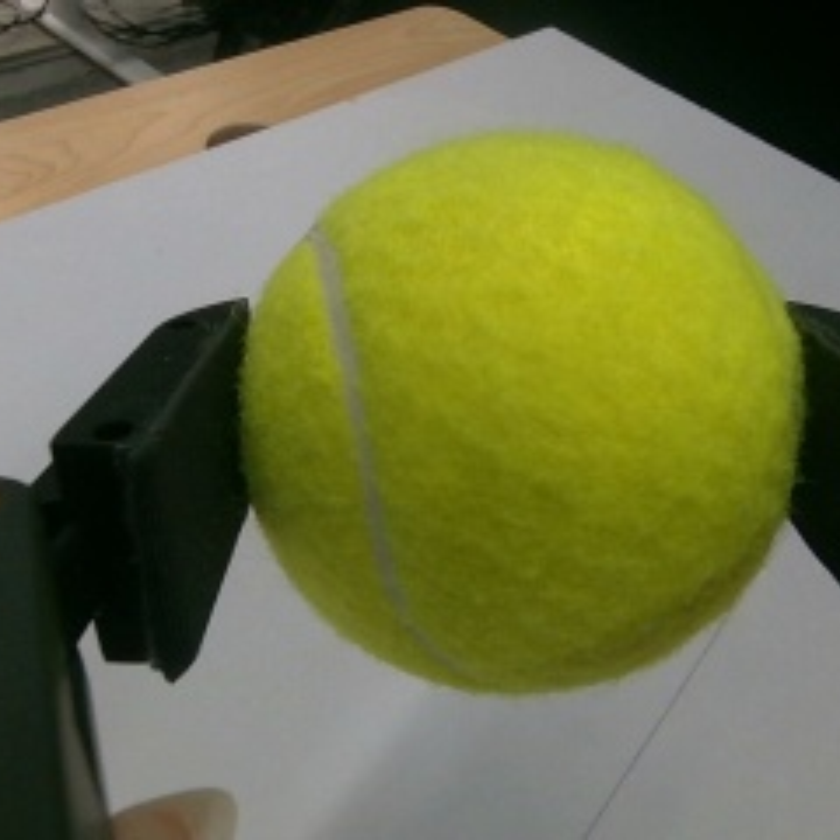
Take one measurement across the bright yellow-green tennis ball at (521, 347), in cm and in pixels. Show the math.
True span ~ 5.4 cm
Opposite edges: (521, 134), (521, 691)
Span in pixels = 691 - 134 = 557 px
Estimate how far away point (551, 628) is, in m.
0.067
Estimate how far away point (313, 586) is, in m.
0.077
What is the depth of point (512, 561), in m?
0.064
